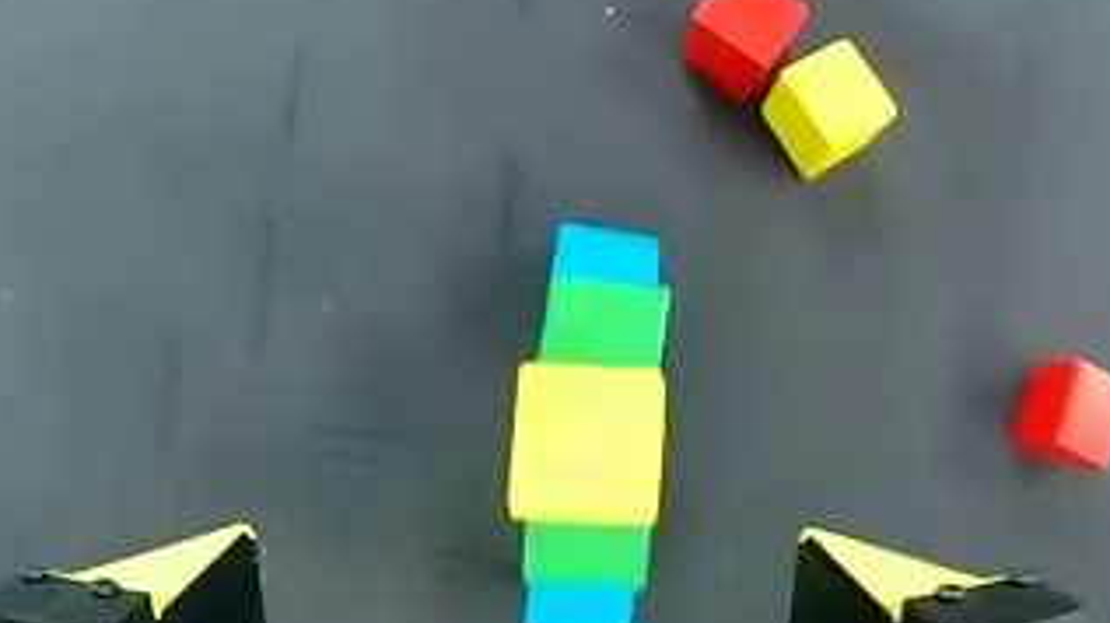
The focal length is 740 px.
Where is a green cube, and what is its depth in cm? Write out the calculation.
Pixel: (604, 323)
Edges: (546, 317), (665, 330)
Size in the image = √((665 − 546)² + (330 − 317)²) = 120 px
Physical size ≈ 2.9 cm
Depth = focal length × physical size ÷ size in the image = 740 × 2.9 ÷ 120 = 17.9 cm
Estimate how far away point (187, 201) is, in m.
0.256
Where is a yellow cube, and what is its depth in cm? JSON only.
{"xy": [828, 106], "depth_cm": 21.7}
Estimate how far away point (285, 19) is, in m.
0.269
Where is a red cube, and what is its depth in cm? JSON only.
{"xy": [744, 29], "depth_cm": 22.4}
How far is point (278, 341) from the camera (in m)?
0.244
